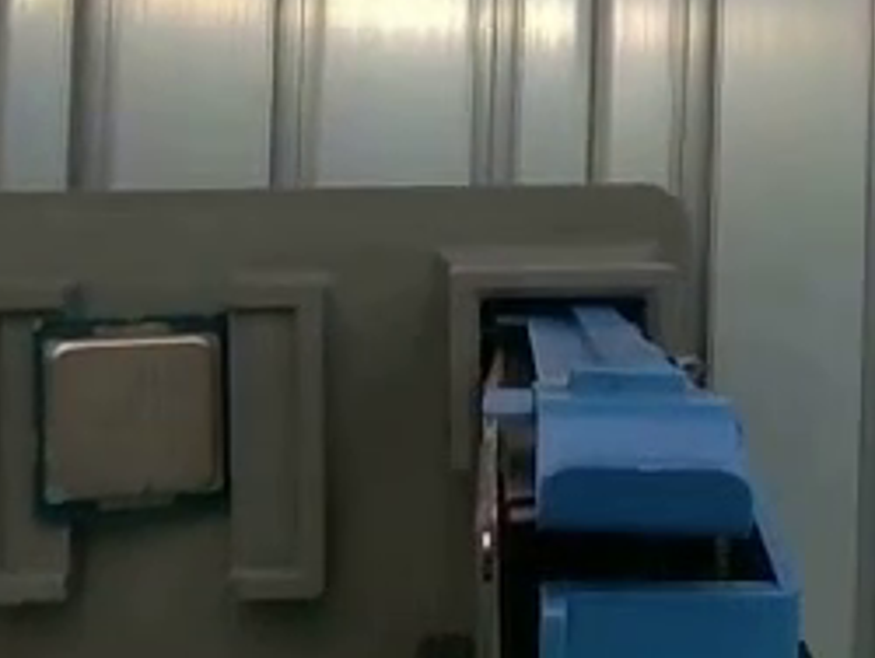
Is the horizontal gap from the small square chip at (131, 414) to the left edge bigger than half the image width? No.
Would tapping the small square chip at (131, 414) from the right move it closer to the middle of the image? No.
